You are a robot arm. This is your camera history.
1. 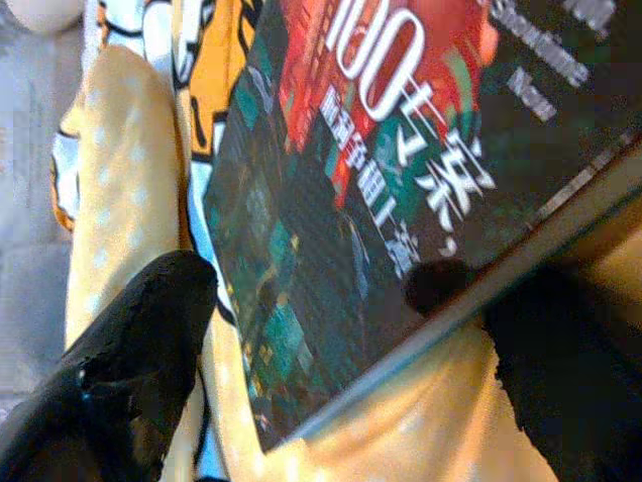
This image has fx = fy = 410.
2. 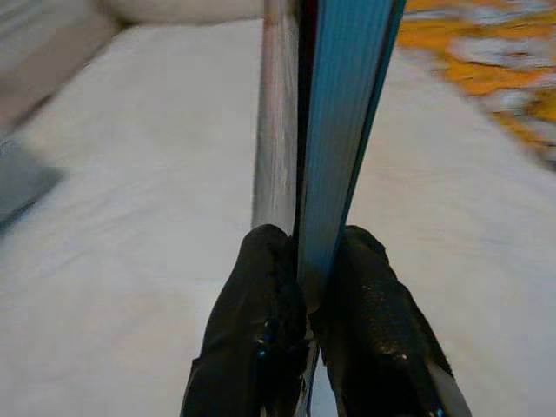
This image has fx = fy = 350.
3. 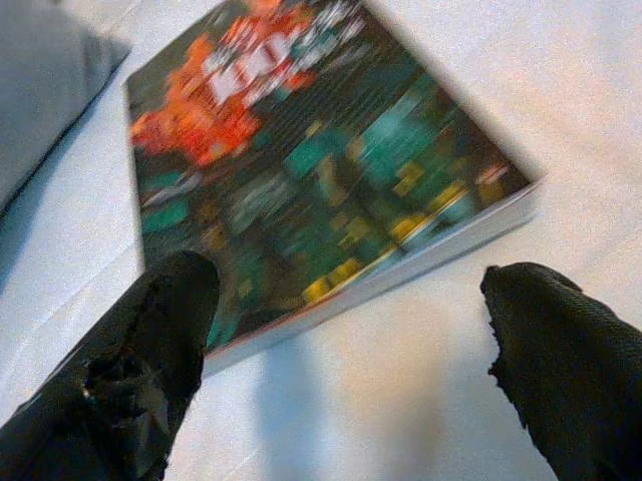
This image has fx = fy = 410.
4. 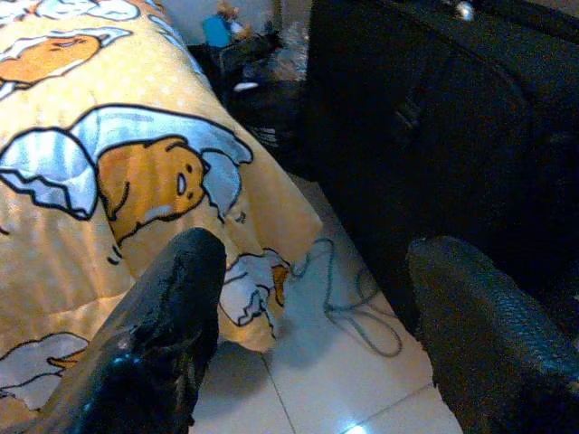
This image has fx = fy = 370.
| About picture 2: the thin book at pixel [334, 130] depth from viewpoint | 5.8 cm |
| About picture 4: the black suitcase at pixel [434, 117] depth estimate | 55.9 cm |
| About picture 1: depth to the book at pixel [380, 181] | 9.0 cm |
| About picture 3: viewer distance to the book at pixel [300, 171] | 16.2 cm |
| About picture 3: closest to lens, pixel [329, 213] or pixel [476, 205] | pixel [476, 205] |
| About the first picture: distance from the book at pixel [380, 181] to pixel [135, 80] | 24.5 cm |
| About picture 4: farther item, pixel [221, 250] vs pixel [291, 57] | pixel [291, 57] |
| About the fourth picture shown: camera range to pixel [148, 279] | 7.2 cm |
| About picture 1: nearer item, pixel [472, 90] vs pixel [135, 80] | pixel [472, 90] |
